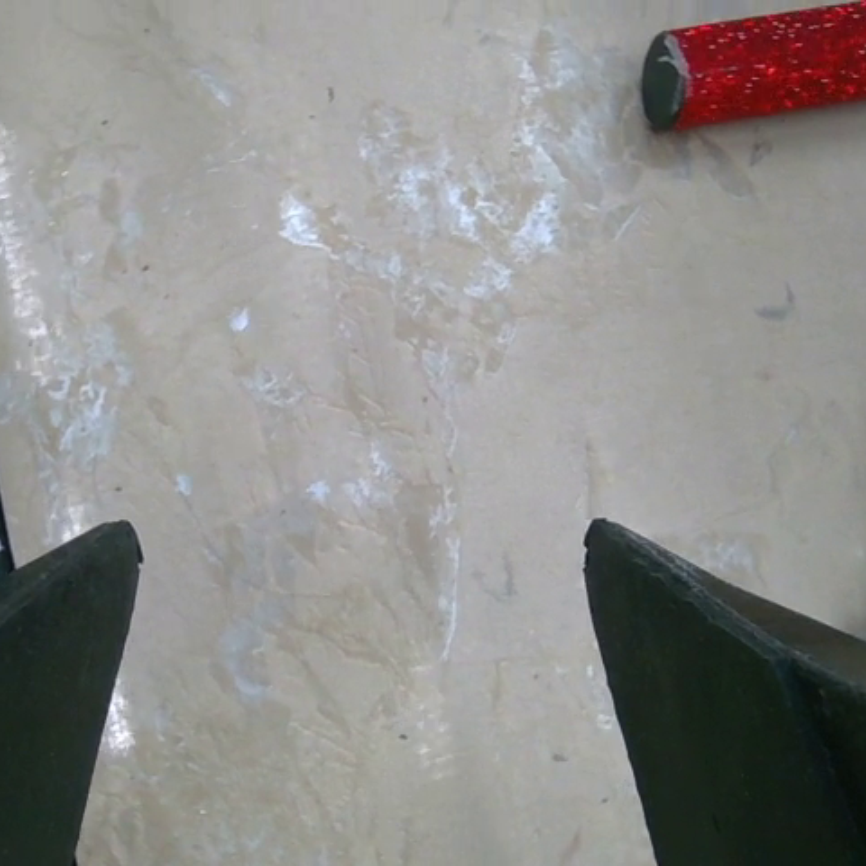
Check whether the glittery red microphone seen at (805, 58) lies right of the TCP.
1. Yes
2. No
1

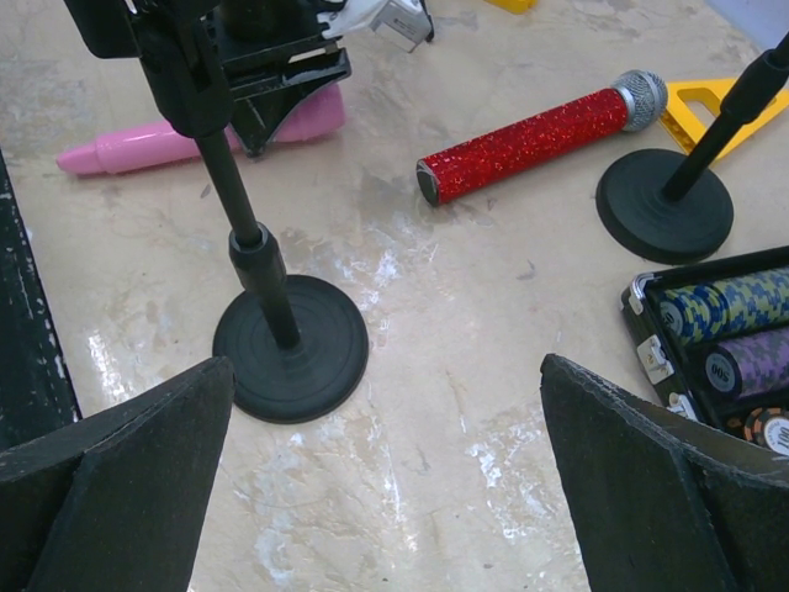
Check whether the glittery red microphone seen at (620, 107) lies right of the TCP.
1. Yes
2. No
1

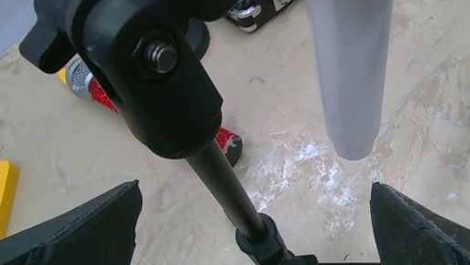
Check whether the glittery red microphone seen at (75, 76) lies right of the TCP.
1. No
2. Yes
1

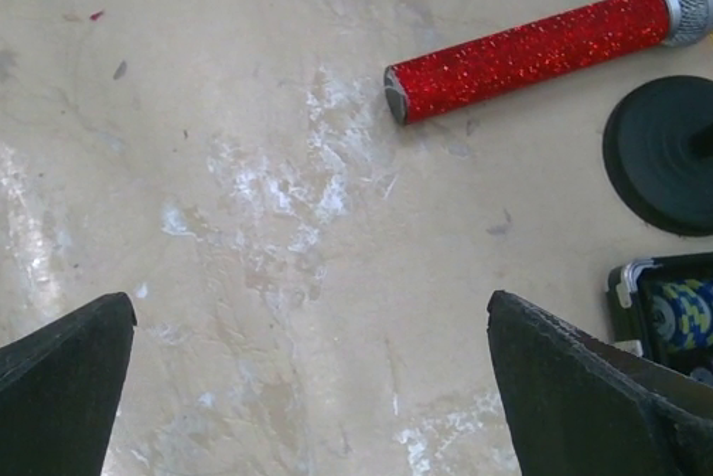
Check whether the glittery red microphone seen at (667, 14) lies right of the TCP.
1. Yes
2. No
1

